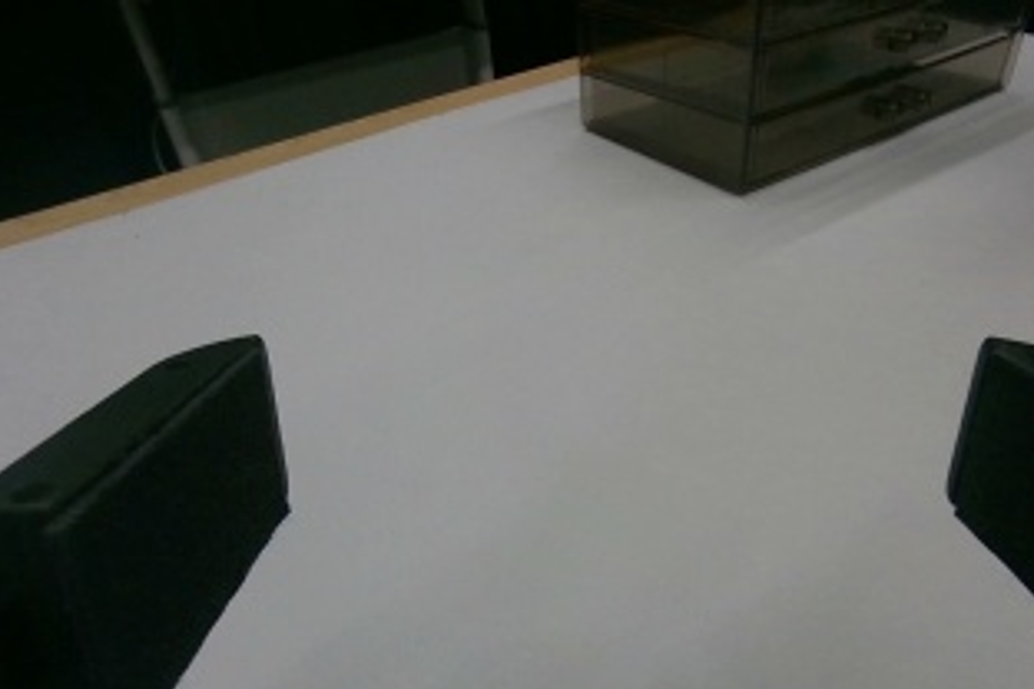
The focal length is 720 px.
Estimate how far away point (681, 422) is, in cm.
23.3
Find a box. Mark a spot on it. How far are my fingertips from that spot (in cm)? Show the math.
Where the fingertips would meet: at (598, 366), depth ≈ 10.8 cm
Box: at (800, 74), depth ≈ 34.1 cm
Ahead = object depth − fingertip depth = 34.1 − 10.8 = 23.3 cm
Right of the fingertips ≈ 10.6 cm
Down from the fingertips ≈ -14.9 cm
Distance = √(ahead² + right² + down²) = √(23.3² + 10.6² + (-14.9)²) = 29.6 cm
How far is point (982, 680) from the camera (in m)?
0.159
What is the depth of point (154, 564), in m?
0.070
